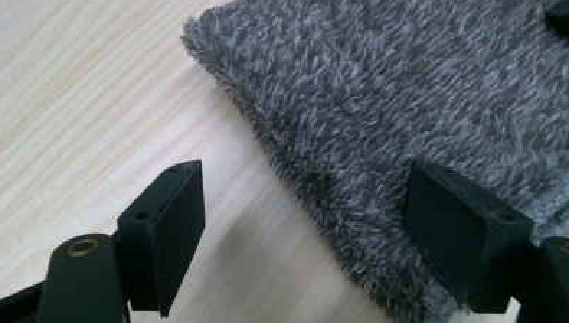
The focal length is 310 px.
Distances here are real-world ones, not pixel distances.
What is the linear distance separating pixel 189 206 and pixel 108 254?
0.085ft

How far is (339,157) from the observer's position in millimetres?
111

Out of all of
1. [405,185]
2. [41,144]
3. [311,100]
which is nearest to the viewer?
[405,185]

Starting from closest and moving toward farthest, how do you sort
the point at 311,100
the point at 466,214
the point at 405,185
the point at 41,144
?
the point at 466,214 → the point at 405,185 → the point at 311,100 → the point at 41,144

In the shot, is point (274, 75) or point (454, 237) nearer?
point (454, 237)

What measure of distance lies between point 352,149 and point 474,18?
0.251 ft

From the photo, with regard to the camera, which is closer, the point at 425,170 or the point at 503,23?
the point at 425,170

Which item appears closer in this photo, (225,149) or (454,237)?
(454,237)

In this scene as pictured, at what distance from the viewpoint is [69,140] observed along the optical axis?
13.6 cm

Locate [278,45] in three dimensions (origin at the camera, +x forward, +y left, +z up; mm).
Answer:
(121, 2, 45)

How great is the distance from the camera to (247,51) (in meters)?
0.12

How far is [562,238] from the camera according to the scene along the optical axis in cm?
6.4

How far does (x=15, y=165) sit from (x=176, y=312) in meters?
0.10

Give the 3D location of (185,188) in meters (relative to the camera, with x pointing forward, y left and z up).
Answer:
(0.082, 0.026, -0.007)

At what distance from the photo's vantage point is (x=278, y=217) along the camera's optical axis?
11.7 centimetres

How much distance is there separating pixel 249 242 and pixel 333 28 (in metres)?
0.09

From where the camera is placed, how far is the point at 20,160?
134 mm

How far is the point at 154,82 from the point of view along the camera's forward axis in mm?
145

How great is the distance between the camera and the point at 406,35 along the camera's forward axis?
126 millimetres

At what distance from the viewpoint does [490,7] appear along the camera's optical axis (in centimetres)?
12.8

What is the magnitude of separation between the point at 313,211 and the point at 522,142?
0.249 feet

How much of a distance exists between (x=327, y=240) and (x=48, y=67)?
160 millimetres

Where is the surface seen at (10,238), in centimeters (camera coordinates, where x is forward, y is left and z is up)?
(12.1, 10.9, -3.1)
